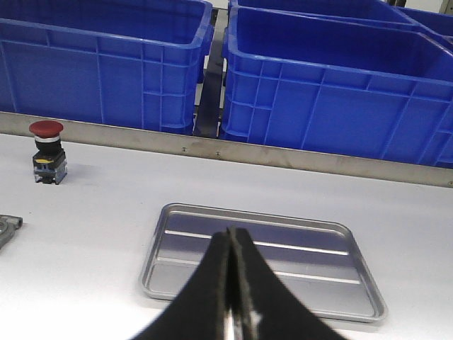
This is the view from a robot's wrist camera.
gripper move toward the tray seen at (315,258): 9.8 cm right; 16.9 cm down; 23.5 cm forward.
